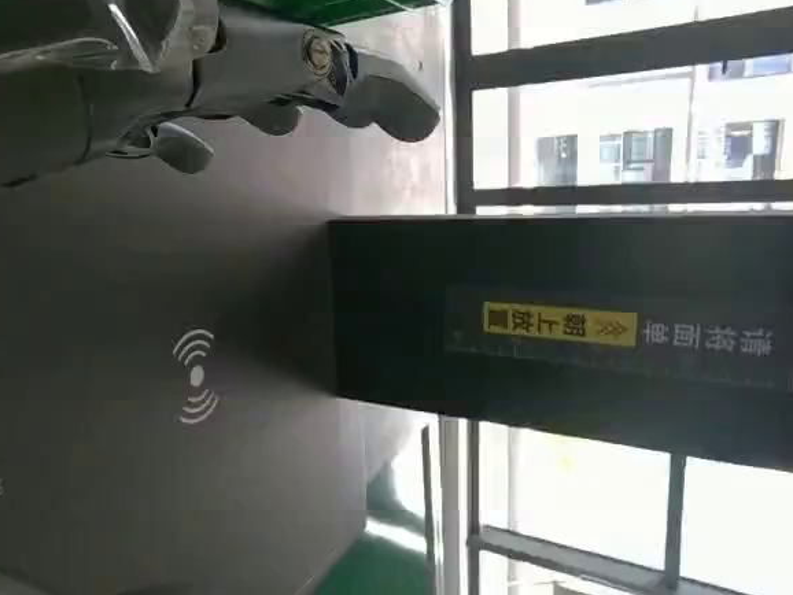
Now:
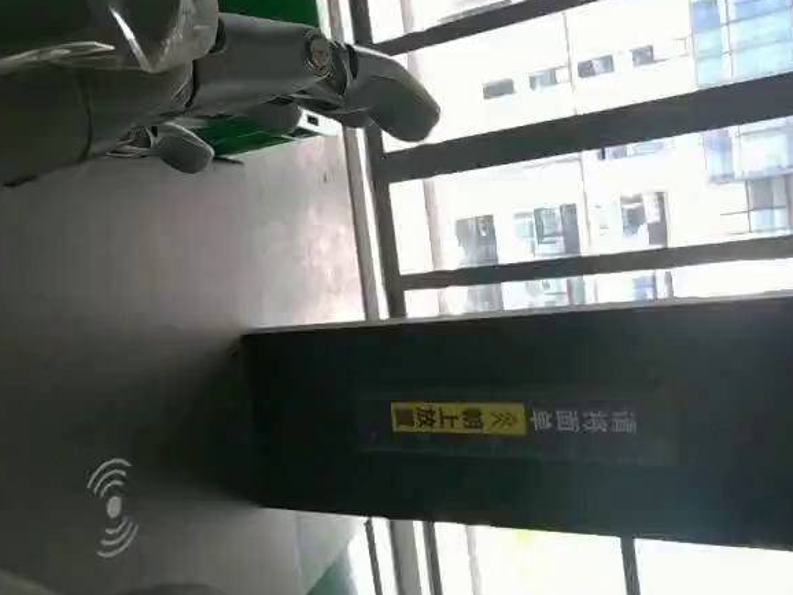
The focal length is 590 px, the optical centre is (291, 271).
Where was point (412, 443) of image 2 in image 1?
[503, 346]
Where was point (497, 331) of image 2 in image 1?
[614, 232]
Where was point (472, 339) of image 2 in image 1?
[585, 240]
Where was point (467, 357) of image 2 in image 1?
[578, 259]
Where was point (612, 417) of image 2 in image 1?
[742, 336]
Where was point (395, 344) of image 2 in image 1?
[494, 241]
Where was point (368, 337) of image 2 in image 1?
[463, 232]
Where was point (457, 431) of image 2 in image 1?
[555, 337]
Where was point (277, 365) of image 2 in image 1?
[363, 255]
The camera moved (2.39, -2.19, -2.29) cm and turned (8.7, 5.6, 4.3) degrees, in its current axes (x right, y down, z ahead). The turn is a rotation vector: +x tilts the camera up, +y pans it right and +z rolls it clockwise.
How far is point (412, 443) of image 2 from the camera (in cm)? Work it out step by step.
Match in image 1: (503, 346)
Lens distortion: small
With the camera's turn undone = (503, 346) rotated by (-8.7, -5.6, -4.3) degrees = (453, 422)
Disparity in x = 453 - 412 = 41 px
Pixels from centre = 453 - 291 = 162 px
Depth = (focal length * move right - pixels from centre * move ahead) / disparity = (590 * 2.39 - 162 * (-2.29)) / 41 = (1410.1 - (-370.98)) / 41 = 1781.08 / 41 = 43.4 cm
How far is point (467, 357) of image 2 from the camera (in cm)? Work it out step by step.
Match in image 1: (578, 259)
Lens distortion: small
With the camera's turn undone = (578, 259) rotated by (-8.7, -5.6, -4.3) degrees = (513, 329)
Disparity in x = 513 - 467 = 46 px
Pixels from centre = 513 - 291 = 222 px
Depth = (focal length * move right - pixels from centre * move ahead) / disparity = (590 * 2.39 - 222 * (-2.29)) / 46 = (1410.1 - (-508.38)) / 46 = 1918.48 / 46 = 41.7 cm
